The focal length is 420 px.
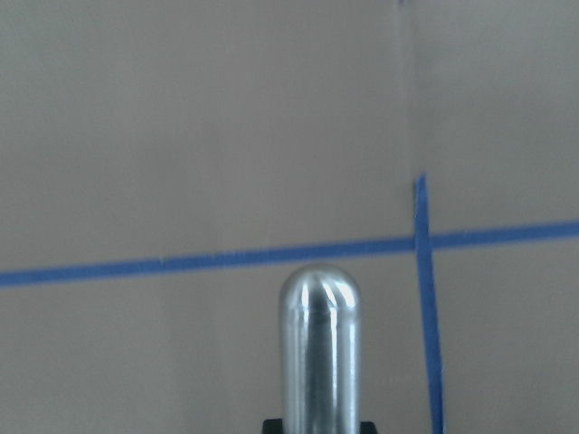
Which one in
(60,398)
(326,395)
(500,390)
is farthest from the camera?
(60,398)

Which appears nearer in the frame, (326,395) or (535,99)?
(326,395)

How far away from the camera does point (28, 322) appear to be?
12.50 inches

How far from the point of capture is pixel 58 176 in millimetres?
326

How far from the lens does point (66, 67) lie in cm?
33.4

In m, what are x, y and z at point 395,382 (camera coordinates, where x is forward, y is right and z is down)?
(0.292, 0.073, 0.113)

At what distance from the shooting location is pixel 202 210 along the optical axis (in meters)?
0.314

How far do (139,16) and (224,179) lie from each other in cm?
14.9

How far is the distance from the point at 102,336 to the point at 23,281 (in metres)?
0.075

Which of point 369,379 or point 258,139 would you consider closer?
point 369,379

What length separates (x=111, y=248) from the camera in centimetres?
31.7

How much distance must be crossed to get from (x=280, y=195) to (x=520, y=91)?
0.621 feet

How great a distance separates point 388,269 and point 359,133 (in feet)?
0.333

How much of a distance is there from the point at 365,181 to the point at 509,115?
0.372 ft

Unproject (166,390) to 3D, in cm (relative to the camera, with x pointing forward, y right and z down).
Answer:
(30.4, -8.9, 12.4)

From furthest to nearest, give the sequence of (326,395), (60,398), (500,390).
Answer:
(60,398), (500,390), (326,395)

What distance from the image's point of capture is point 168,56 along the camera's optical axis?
1.072 feet

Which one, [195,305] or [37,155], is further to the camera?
[37,155]

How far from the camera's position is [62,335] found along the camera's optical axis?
31.4 cm

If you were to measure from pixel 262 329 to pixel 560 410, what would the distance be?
0.209 metres

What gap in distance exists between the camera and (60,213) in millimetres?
323

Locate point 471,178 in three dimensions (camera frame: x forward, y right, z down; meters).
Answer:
(0.300, 0.130, -0.029)

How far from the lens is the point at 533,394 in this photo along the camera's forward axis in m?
0.284
